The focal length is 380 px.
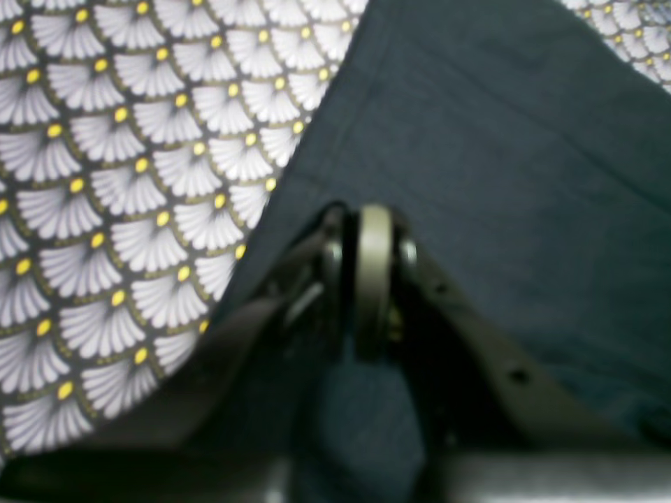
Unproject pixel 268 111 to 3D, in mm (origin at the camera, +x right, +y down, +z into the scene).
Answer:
(-35, -76, 208)

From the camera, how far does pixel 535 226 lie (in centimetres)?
24.2

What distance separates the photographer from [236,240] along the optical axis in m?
0.190

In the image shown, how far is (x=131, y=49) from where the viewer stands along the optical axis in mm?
194

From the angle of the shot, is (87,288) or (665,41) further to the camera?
(665,41)

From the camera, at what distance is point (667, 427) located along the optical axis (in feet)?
0.739

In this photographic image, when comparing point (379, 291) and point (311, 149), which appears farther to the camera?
point (311, 149)

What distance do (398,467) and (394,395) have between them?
3.5 cm

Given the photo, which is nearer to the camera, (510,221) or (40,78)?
(40,78)

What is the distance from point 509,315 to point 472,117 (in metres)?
0.130

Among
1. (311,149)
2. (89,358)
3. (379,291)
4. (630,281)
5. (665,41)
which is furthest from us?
(665,41)

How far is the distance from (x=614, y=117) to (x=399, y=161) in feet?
0.672

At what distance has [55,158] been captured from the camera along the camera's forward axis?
174mm

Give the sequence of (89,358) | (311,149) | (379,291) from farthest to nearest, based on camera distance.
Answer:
(311,149) > (89,358) > (379,291)

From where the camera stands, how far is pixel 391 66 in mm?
236

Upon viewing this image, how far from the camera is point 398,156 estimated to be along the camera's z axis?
223 millimetres

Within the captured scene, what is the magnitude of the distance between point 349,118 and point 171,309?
13.9 centimetres

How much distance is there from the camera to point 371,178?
0.704 feet

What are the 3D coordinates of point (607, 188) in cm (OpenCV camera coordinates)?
(20.4, -4.7, 27.2)

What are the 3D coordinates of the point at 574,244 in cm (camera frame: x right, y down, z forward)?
(16.4, -0.5, 25.0)

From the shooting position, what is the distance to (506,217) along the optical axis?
0.777ft

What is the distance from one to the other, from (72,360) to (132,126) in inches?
4.26

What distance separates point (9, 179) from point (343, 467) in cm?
19.6
